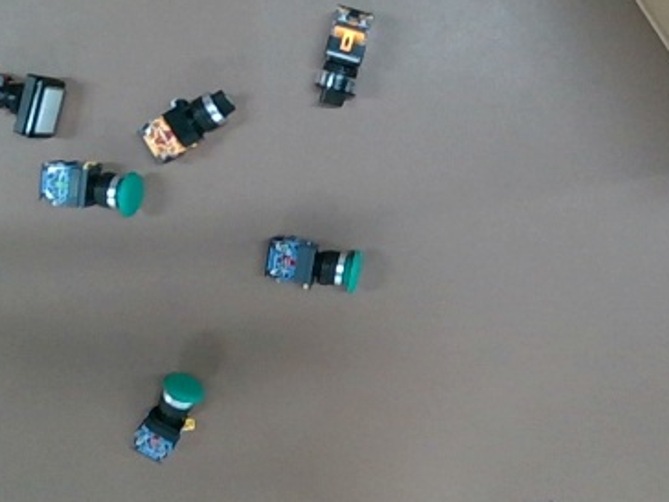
**What's the depth of pixel (649,398) in this frame?**
Approximately 63.3 centimetres

**Measure how far pixel (460,357) and pixel (550,234) are from each other.**
Approximately 13.6 centimetres

**Give the depth of pixel (199,357) relative to the camera.**
Approximately 65.4 centimetres

**Estimate the camera's range to pixel (550,234).**
Approximately 60.9 centimetres

